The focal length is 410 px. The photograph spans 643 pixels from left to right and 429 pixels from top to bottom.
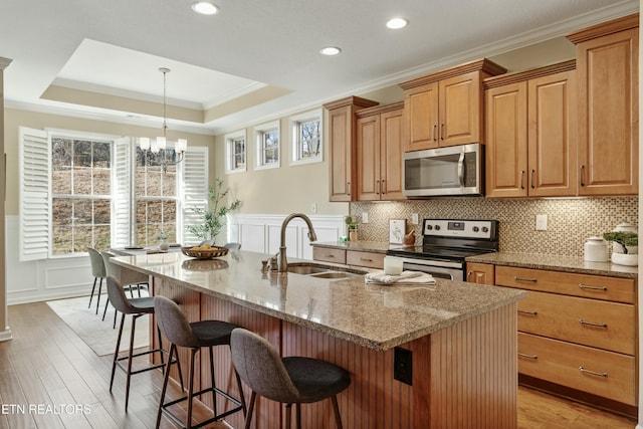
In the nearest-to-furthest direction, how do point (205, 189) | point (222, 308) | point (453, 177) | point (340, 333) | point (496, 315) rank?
point (340, 333), point (496, 315), point (222, 308), point (453, 177), point (205, 189)

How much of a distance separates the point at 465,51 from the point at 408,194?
139 cm

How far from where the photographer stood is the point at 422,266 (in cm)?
347

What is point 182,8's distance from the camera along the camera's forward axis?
115 inches

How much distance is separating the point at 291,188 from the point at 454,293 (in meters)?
4.20

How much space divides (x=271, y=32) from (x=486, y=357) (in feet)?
9.27

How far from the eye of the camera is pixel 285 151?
5996 mm

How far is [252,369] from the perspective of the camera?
1.48 metres

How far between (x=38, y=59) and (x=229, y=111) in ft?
8.85

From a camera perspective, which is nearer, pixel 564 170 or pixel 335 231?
pixel 564 170

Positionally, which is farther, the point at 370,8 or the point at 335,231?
the point at 335,231

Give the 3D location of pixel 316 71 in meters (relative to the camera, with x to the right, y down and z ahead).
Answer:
(-0.05, -1.47, 4.27)

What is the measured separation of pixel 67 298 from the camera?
5945 millimetres

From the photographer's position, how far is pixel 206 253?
10.4ft

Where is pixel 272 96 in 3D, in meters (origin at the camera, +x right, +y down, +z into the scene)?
(-0.64, -1.54, 5.42)

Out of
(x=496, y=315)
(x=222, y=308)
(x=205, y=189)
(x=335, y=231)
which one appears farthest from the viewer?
(x=205, y=189)

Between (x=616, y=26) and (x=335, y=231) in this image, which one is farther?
(x=335, y=231)

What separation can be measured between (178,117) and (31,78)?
2.28 metres

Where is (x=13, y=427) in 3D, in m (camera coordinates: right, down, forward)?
(-1.83, 1.27, 2.46)

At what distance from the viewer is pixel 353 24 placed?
10.5 ft

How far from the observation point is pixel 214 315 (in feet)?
8.53

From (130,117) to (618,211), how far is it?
626 centimetres

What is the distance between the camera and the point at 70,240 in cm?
613
